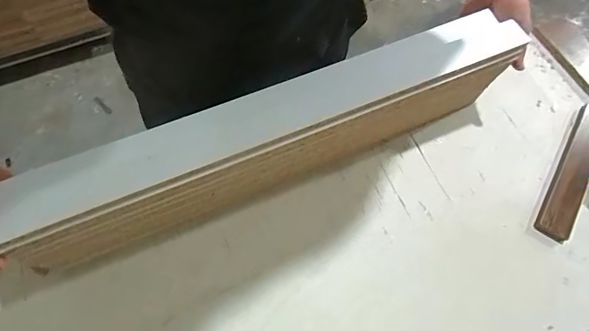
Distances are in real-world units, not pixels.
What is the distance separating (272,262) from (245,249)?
47 millimetres

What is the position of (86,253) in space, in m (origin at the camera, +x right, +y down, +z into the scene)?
(-0.301, 0.128, 0.503)

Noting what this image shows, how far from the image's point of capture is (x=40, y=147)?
139.6 cm

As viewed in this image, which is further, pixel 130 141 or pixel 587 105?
pixel 587 105

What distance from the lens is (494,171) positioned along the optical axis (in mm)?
671

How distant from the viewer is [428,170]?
0.657 meters

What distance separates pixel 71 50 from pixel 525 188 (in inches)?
65.64

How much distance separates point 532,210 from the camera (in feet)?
2.118

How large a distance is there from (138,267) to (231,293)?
151 millimetres

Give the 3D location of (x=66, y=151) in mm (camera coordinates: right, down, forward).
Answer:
(-941, -57, 1399)

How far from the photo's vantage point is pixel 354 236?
60.2 cm

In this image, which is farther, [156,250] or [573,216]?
[573,216]

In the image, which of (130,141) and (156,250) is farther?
(156,250)

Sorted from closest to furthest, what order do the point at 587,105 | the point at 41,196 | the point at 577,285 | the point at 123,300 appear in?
the point at 41,196 < the point at 123,300 < the point at 577,285 < the point at 587,105

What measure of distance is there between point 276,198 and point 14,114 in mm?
1431

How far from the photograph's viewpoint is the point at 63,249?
46.6cm

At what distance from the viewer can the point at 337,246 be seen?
0.595m

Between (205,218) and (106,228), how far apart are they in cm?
15.2

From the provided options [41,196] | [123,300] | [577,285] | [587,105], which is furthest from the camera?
[587,105]

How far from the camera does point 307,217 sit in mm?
607

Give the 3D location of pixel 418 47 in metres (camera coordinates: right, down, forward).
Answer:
(0.187, -0.182, 0.571)

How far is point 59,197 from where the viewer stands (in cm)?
42.2

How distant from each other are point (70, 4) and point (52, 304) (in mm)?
1203
